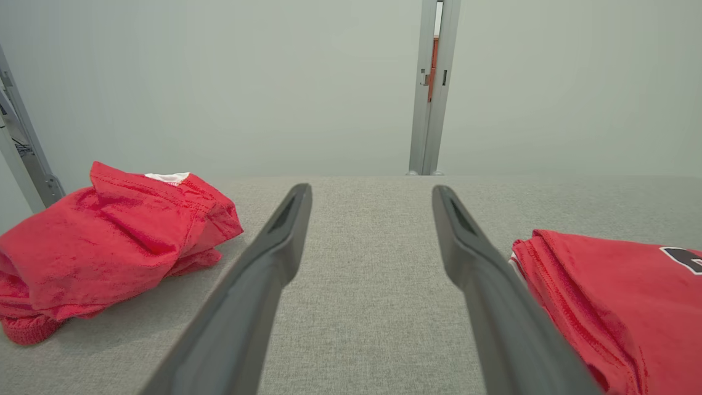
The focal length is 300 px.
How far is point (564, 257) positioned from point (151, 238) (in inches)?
13.22

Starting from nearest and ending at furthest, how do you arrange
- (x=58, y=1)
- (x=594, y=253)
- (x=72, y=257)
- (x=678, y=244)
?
(x=72, y=257) → (x=594, y=253) → (x=678, y=244) → (x=58, y=1)

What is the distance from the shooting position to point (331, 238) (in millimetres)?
339

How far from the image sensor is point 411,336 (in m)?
0.239

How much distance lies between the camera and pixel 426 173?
0.816m

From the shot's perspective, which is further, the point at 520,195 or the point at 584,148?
the point at 584,148

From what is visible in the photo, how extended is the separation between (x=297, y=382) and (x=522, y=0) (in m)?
0.795

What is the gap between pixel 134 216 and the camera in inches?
9.65

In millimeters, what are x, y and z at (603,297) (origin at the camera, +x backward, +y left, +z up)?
(-222, -192, -76)

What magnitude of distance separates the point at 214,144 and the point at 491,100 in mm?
706

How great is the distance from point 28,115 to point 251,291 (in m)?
1.052

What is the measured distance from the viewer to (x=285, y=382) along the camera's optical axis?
8.39 inches

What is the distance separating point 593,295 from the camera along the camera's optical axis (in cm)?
21.5

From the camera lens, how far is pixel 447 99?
71.4cm

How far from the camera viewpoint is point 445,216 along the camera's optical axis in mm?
92

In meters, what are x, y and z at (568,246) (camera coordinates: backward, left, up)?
(-0.259, -0.193, -0.044)

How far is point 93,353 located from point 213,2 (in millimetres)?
661

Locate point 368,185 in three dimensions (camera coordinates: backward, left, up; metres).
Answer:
(-0.461, -0.027, 0.019)

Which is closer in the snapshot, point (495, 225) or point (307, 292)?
point (307, 292)

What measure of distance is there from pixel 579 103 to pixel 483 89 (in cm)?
25.9

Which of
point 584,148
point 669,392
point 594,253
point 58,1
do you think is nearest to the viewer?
point 669,392

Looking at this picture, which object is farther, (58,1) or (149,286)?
(58,1)

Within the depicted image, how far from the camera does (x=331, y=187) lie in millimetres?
456
